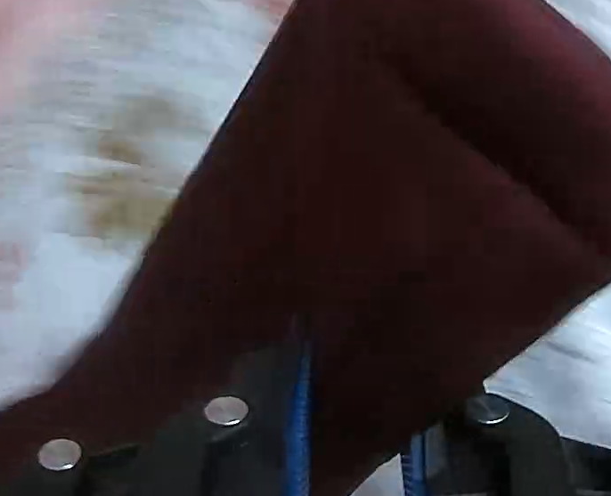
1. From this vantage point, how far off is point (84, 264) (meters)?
Approximately 0.350 m.
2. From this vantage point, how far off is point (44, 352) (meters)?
Approximately 0.351 m.
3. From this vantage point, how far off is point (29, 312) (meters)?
Approximately 0.378 m.
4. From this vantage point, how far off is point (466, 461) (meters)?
Approximately 0.078 m.
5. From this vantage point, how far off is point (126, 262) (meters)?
Approximately 0.323 m.
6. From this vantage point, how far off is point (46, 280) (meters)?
Approximately 0.373 m.
